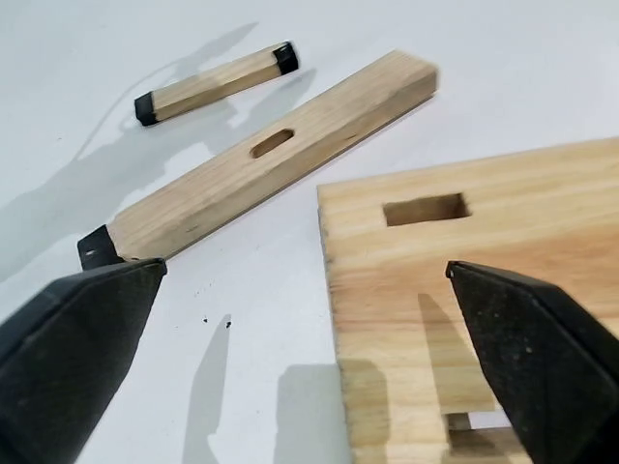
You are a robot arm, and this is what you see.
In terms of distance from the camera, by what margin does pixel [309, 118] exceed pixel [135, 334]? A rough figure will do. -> 10 cm
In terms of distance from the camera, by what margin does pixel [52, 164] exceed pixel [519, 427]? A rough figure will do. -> 17 cm
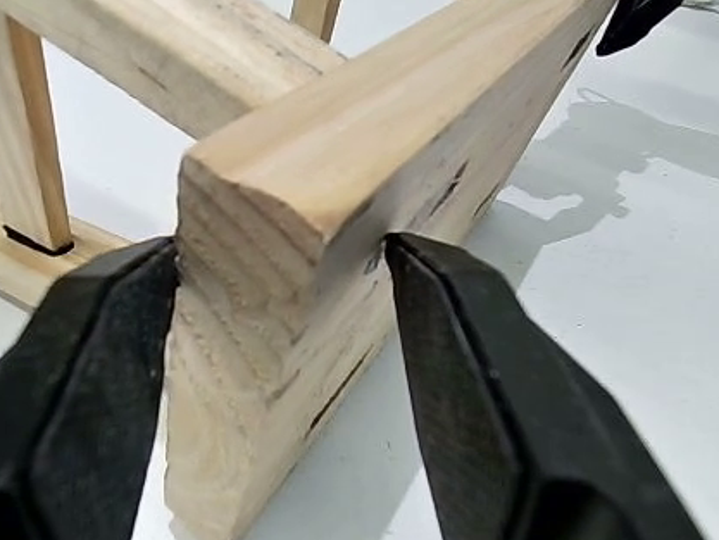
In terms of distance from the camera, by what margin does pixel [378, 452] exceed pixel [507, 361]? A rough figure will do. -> 12 cm
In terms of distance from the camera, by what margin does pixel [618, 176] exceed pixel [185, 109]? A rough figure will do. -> 25 cm
